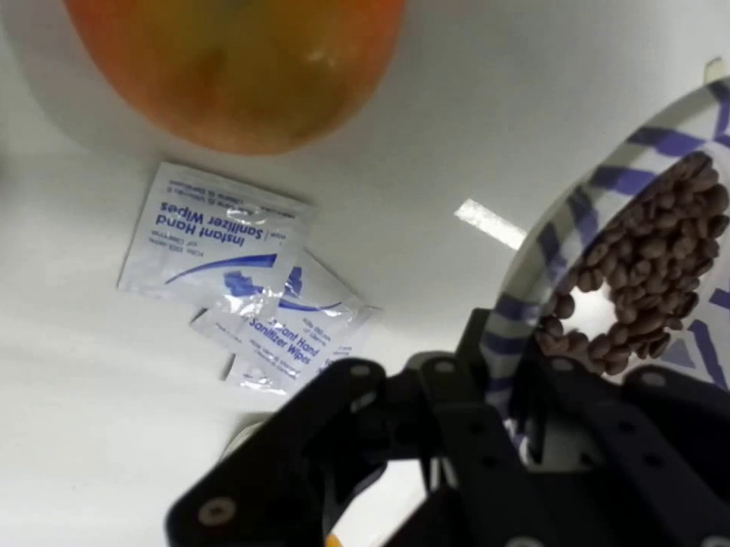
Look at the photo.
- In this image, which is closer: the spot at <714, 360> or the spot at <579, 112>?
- The spot at <714, 360>
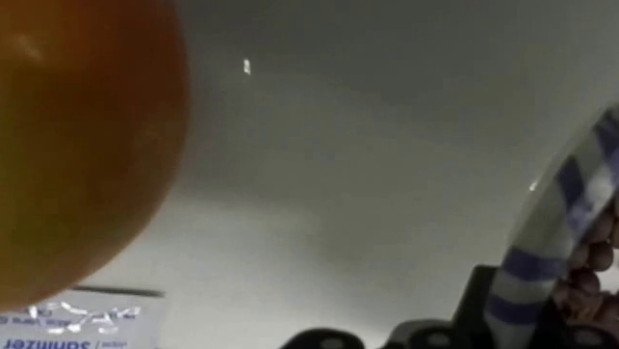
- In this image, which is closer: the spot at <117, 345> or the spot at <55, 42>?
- The spot at <55, 42>
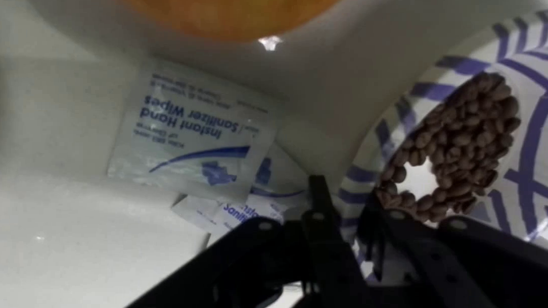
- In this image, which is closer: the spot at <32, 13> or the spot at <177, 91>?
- The spot at <32, 13>
